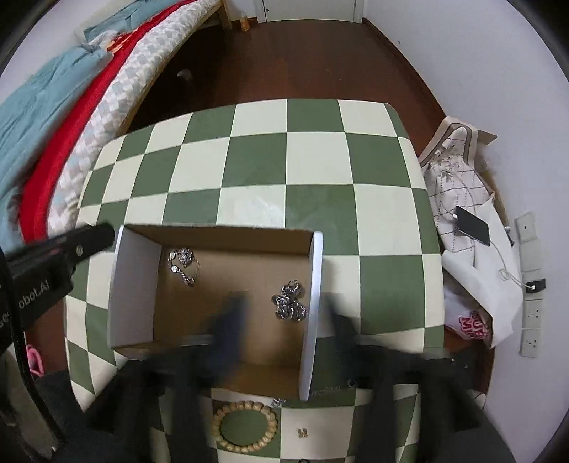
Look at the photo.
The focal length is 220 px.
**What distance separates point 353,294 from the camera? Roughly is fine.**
about 21 cm

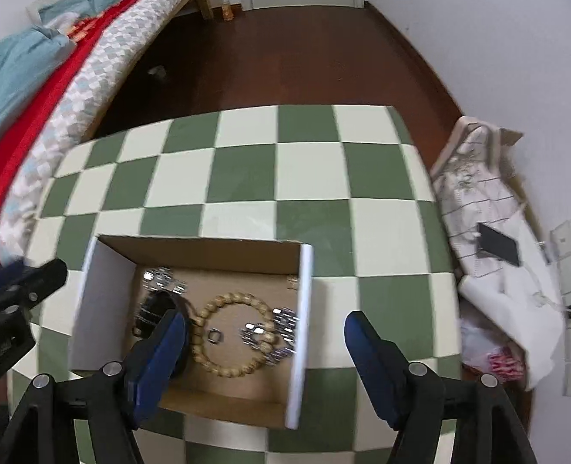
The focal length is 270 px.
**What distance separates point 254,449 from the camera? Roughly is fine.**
about 18 cm

